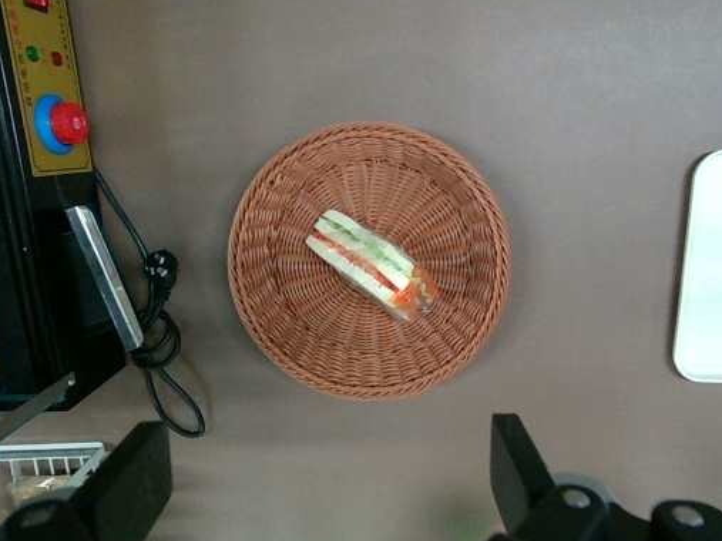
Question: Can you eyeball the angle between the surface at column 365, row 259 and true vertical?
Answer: Approximately 40°

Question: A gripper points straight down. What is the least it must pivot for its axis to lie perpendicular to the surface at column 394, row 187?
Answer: Approximately 1°

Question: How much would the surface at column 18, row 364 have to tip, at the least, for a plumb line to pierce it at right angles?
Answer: Approximately 3°

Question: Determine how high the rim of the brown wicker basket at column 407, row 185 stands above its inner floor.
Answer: Approximately 44 millimetres

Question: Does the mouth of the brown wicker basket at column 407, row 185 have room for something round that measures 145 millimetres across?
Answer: Yep

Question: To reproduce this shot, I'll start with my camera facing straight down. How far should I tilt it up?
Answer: Approximately 15°

